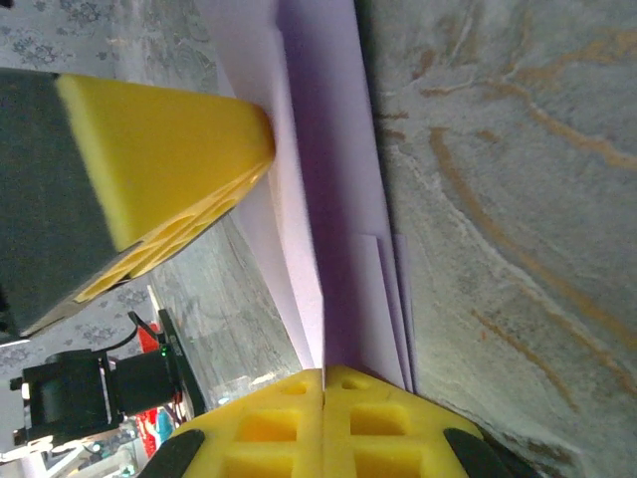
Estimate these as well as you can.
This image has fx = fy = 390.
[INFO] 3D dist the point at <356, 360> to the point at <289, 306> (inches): 1.5
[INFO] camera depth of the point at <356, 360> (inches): 3.6
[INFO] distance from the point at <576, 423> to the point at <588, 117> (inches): 1.5
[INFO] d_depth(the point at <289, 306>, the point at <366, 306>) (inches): 1.6
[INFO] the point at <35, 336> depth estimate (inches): 3.8
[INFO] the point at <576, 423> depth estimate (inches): 2.0
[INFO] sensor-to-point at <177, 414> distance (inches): 18.8
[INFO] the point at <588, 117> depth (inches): 1.7
